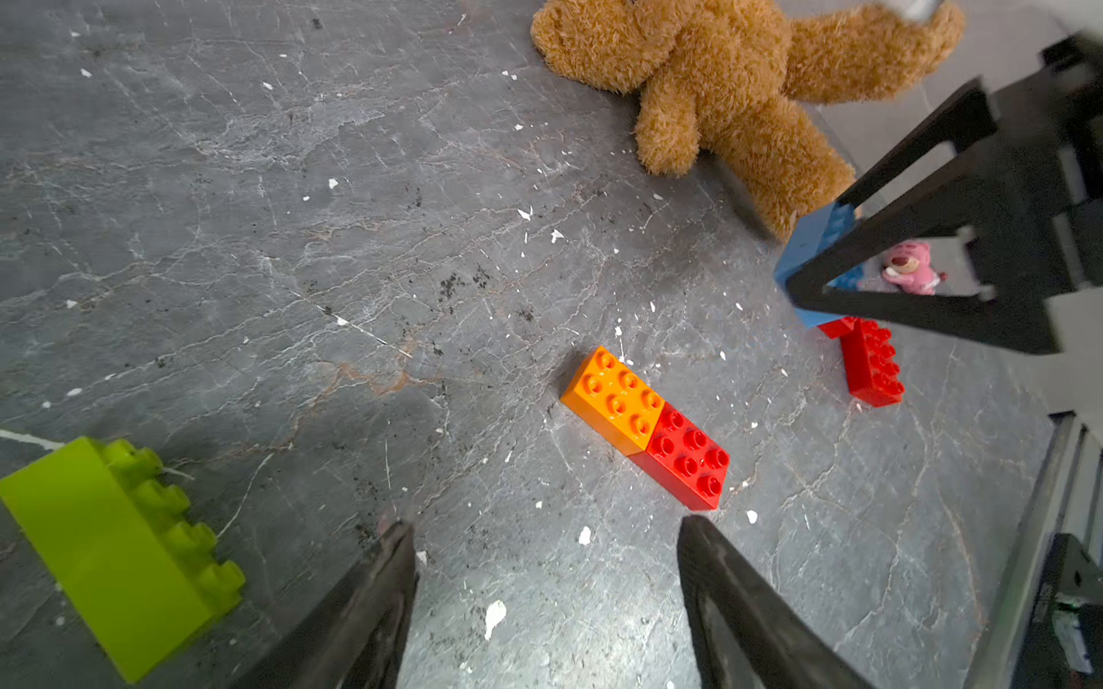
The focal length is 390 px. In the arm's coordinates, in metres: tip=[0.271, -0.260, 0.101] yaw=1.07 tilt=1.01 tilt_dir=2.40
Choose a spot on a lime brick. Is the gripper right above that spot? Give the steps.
Lime brick: at (119, 548)
Going straight down, the gripper lands at: (478, 550)
Error right in the image: about -0.110 m
Error up in the image: about 0.000 m
Image right, in the arm's axes = (cos(yaw), sin(yaw)) = (cos(1.07), sin(1.07)) = (0.480, 0.877)
Image up, in the arm's axes = (-sin(yaw), cos(yaw)) = (-0.877, 0.480)
Move = error right * image right + error up * image up = -0.110 * (0.480, 0.877) + 0.000 * (-0.877, 0.480) = (-0.053, -0.096) m
Goal = tip + move = (0.271, -0.260) + (-0.053, -0.096) = (0.218, -0.356) m
Distance to move = sqrt((-0.053)^2 + (-0.096)^2) = 0.110 m
Lined up (within 0.02 m)? 0.110 >= 0.02, so no
